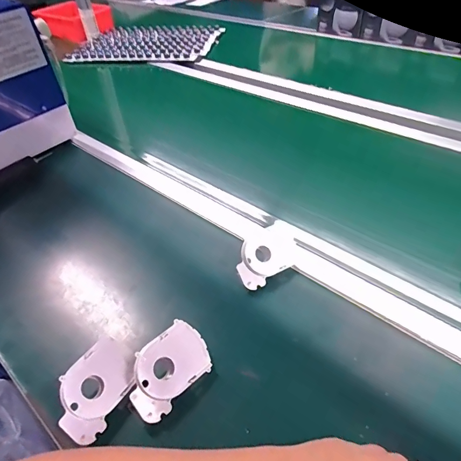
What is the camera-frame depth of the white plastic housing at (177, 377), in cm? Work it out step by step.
Edges: (200, 335), (132, 404)
True size parallel to the image plane ≈ 11.2 cm
Apparent size = √((200 - 132)² + (404 - 335)²) = 97 px
Focal length ≈ 370 px
Depth = focal length · true size / apparent size = 370 · 11.2 / 97 = 42.7 cm
